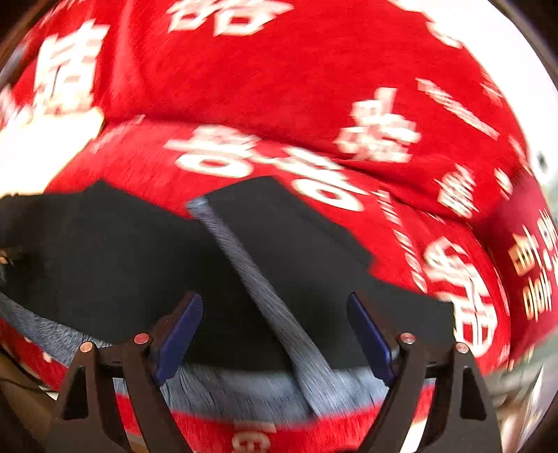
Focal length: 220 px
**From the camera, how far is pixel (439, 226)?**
47 cm

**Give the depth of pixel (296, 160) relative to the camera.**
41 cm

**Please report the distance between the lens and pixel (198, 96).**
35 cm

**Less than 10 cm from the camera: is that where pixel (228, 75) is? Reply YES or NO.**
NO

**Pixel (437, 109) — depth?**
33 cm

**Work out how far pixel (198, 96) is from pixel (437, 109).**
55 cm

